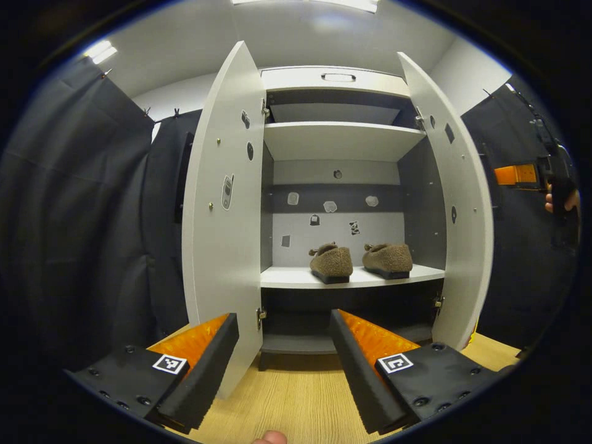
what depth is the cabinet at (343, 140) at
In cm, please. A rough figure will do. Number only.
57
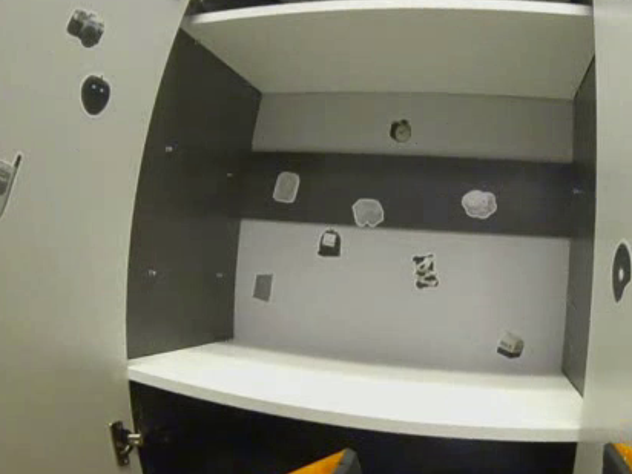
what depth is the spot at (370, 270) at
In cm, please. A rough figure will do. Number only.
73
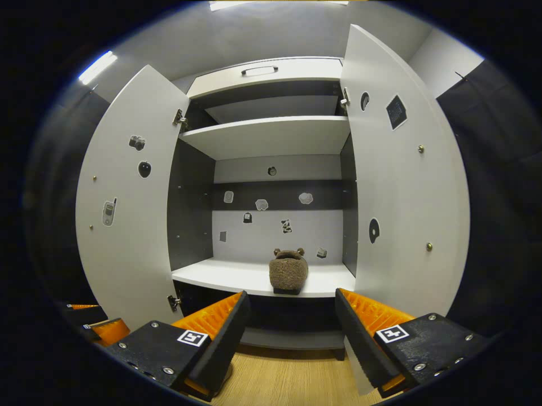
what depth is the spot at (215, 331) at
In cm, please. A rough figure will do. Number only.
8
